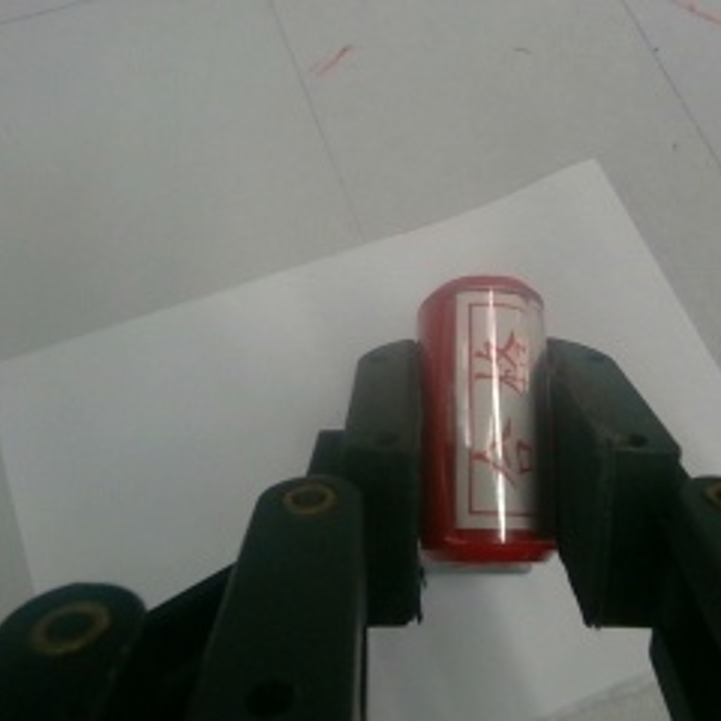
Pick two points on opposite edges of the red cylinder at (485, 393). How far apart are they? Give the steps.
Real size: about 4.1 cm
Edges: (484, 277), (488, 562)
Apparent size = sqrt((488 - 484)^2 + (562 - 277)^2) = 285 px
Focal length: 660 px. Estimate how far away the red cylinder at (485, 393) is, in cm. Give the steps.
Depth = focal length * real size / apparent size = 660 * 4.1 / 285 = 9.5 cm
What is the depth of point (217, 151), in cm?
16.0
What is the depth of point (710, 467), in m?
0.140
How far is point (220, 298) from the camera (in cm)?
14.8
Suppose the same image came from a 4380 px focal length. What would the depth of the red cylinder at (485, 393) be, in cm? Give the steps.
Depth = focal length * real size / apparent size = 4380 * 4.1 / 285 = 63.0 cm
